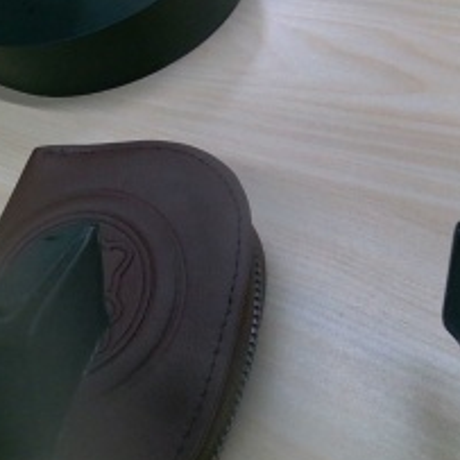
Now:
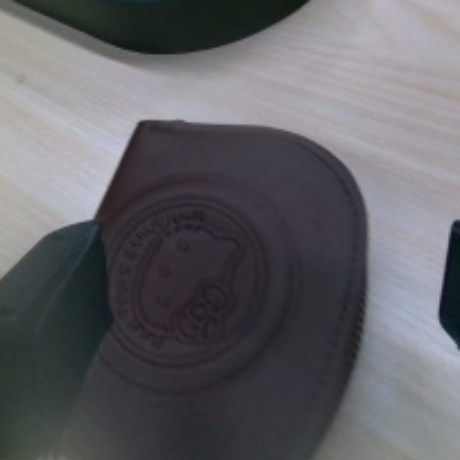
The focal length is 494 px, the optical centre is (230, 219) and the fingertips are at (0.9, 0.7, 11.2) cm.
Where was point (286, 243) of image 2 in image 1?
[173, 246]
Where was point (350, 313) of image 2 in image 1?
[236, 307]
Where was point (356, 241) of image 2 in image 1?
[240, 236]
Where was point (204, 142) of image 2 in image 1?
[94, 160]
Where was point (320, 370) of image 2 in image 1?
[209, 366]
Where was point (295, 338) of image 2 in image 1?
[182, 337]
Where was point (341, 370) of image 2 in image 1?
[230, 365]
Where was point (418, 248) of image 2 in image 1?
[316, 248]
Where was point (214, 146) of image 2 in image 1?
[104, 163]
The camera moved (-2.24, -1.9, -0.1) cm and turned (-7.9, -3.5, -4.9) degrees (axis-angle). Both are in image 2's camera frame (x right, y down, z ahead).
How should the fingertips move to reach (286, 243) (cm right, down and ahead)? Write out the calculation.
In image 1: (173, 246)
Lens distortion: small
Corrected for the turn = (173, 246) rotated by (7.9, 3.5, 4.9) degrees = (204, 174)
Disparity in x = 204 - 286 = -82 px
Pixels from centre = 204 - 230 = -26 px
Depth = (focal length · move right - pixels from centre · move ahead) / disparity = (494 · (-2.24) - (-26) · (-0.1)) / (-82) = (-1106.56 - 2.6) / (-82) = -1109.16 / (-82) = 13.5 cm
Right of the camera = (x - centre x) · depth / focal length = (286 - 230) · 13.5 / 494 = 1.5 cm
Down from the camera = (y - centre y) · depth / focal length = (243 - 219) · 13.5 / 494 = 0.7 cm
Offset = (right, down, depth) - fingertips = (1.5, 0.7, 13.5) - (0.9, 0.7, 11.2) = (0.6, 0.0, 2.3) cm
Between the fingers? no
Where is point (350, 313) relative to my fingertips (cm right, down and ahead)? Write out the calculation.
In image 1: (236, 307)
Lens distortion: small
Corrected for the turn = (236, 307) rotated by (7.9, 3.5, 4.9) degrees = (261, 240)
Disparity in x = 261 - 350 = -89 px
Pixels from centre = 261 - 230 = 31 px
Depth = (focal length · move right - pixels from centre · move ahead) / disparity = (494 · (-2.24) - 31 · (-0.1)) / (-89) = (-1106.56 - (-3.1)) / (-89) = -1103.46 / (-89) = 12.4 cm
Right of the camera = (x - centre x) · depth / focal length = (350 - 230) · 12.4 / 494 = 3.0 cm
Down from the camera = (y - centre y) · depth / focal length = (313 - 219) · 12.4 / 494 = 2.4 cm
Offset = (right, down, depth) - fingertips = (3.0, 2.4, 12.4) - (0.9, 0.7, 11.2) = (2.1, 1.7, 1.2) cm
Between the fingers? no
